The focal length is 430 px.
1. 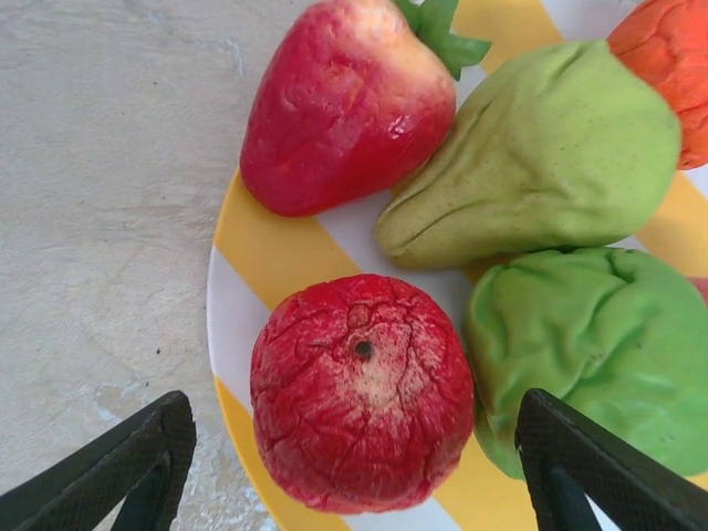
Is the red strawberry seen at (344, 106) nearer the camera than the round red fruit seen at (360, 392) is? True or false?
False
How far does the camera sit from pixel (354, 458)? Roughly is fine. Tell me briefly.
The depth at pixel (354, 458) is 0.09 metres.
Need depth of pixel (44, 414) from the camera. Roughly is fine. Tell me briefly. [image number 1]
Along the camera's viewing axis, pixel (44, 414) is 0.16 metres out.
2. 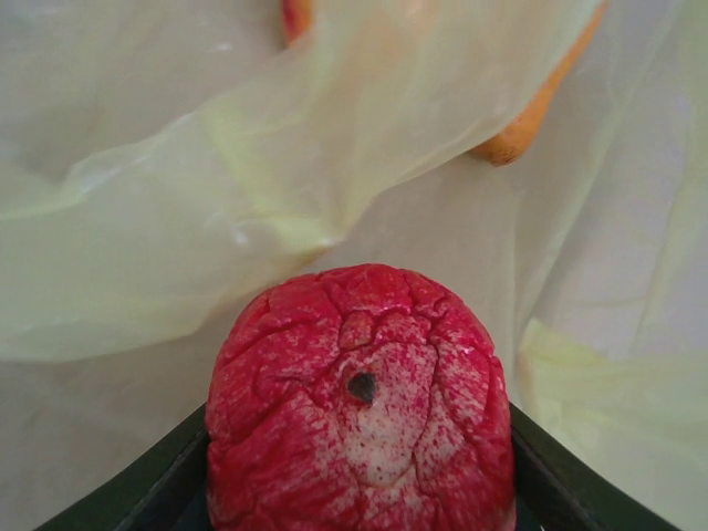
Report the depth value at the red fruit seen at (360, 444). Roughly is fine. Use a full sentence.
From the lens, the red fruit seen at (360, 444) is about 0.07 metres away.
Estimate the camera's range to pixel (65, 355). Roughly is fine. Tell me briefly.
The z-distance from the camera to pixel (65, 355) is 0.12 metres.
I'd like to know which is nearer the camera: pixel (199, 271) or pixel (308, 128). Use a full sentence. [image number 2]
Of the two, pixel (199, 271) and pixel (308, 128), the one nearest the camera is pixel (199, 271).
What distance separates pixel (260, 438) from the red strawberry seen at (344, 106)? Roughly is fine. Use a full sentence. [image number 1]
As the crow flies, pixel (260, 438) to the red strawberry seen at (344, 106) is 0.09 metres.
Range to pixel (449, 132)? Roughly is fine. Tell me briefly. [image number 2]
The depth at pixel (449, 132) is 0.19 metres.
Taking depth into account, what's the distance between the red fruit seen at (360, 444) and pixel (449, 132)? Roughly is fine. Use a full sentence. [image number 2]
Between the red fruit seen at (360, 444) and pixel (449, 132), the distance is 0.15 metres.
